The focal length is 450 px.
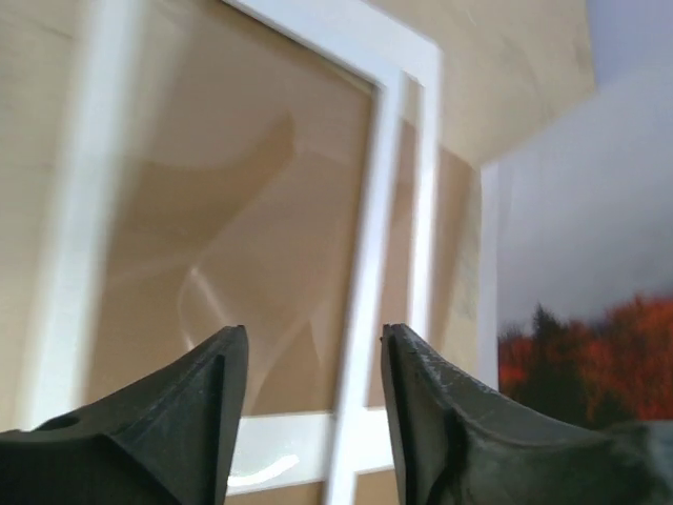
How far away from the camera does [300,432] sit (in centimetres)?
33.3

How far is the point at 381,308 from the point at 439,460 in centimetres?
30.5

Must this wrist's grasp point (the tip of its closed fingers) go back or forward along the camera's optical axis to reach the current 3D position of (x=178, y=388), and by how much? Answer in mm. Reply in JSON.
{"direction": "back", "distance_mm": 58}

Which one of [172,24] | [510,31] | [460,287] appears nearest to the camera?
[172,24]

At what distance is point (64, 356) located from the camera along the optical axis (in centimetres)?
25.4

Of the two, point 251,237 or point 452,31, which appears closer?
point 251,237

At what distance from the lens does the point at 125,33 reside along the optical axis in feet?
0.932

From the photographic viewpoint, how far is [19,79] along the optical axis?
0.250 metres

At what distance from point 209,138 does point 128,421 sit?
26.7 cm

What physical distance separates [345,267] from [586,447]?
331 mm

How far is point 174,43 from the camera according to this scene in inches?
11.86

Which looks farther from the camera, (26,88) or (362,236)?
(362,236)

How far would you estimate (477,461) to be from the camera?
0.062 meters

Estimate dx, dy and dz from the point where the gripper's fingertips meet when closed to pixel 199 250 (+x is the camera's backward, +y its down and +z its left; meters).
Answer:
(-0.154, -0.028, 0.085)

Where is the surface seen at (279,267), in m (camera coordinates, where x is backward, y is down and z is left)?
(-0.335, 0.011, 0.042)

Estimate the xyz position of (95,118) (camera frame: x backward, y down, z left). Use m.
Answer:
(-0.271, -0.080, 0.145)

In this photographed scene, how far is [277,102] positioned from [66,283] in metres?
0.191

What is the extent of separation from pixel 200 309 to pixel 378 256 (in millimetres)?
158

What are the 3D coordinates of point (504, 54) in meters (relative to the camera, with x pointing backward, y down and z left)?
(-0.523, -0.230, -0.195)

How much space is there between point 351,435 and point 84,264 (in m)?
0.233

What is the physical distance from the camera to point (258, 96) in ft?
1.099

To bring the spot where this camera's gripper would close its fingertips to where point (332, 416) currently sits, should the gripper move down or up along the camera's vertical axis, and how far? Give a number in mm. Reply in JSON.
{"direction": "down", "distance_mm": 101}

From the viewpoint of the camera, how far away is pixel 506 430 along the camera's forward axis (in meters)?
0.069

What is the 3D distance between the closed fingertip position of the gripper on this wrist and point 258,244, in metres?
0.188

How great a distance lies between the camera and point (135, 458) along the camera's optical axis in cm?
6.8

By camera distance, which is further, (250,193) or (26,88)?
(250,193)

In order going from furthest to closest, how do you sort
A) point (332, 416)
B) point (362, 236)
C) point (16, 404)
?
point (362, 236) > point (332, 416) > point (16, 404)
